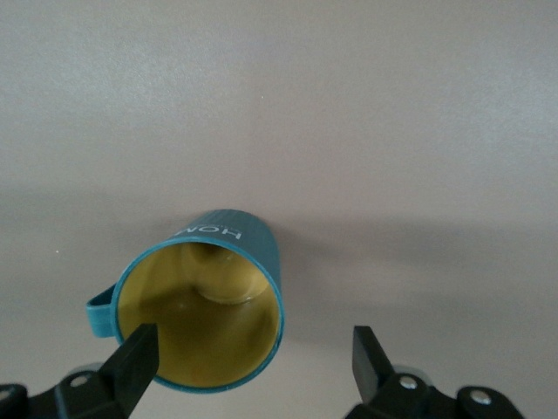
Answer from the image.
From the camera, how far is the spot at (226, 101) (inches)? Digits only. 9.2
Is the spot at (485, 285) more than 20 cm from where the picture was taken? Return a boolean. True
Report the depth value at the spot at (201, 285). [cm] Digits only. 24.9
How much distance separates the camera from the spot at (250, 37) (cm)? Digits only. 22.6
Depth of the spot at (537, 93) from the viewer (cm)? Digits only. 23.2
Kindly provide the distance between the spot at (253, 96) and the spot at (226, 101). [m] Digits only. 0.019
